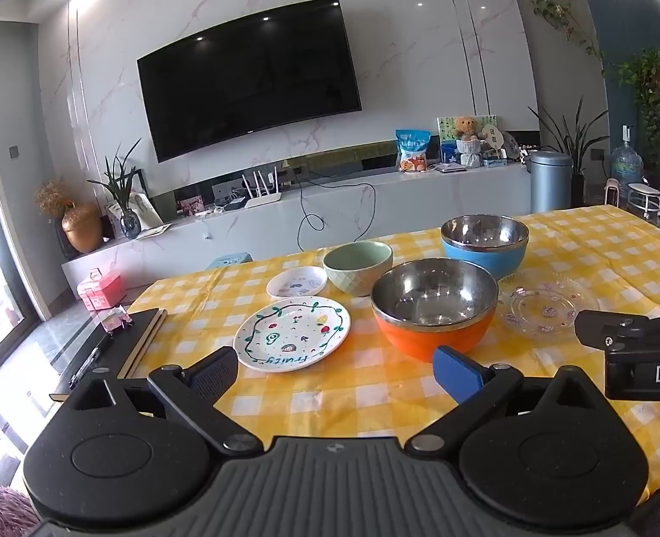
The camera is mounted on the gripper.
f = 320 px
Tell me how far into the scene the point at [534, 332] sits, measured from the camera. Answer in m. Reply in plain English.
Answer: The depth is 0.294 m.
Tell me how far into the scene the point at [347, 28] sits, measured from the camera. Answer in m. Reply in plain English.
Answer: The depth is 1.406 m.
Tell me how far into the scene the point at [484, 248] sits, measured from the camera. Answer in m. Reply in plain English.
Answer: The depth is 0.351 m.
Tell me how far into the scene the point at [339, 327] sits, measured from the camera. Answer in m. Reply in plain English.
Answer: The depth is 0.370 m.
